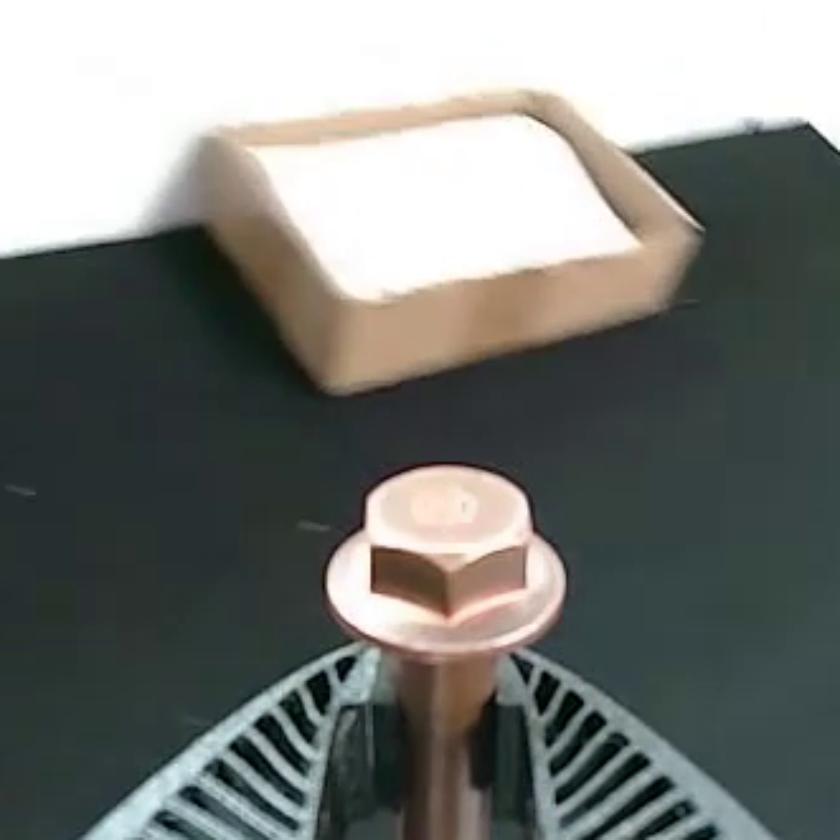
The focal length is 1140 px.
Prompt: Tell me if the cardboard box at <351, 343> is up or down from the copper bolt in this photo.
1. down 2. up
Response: 2

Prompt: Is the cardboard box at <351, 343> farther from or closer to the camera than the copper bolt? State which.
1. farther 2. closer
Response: 1

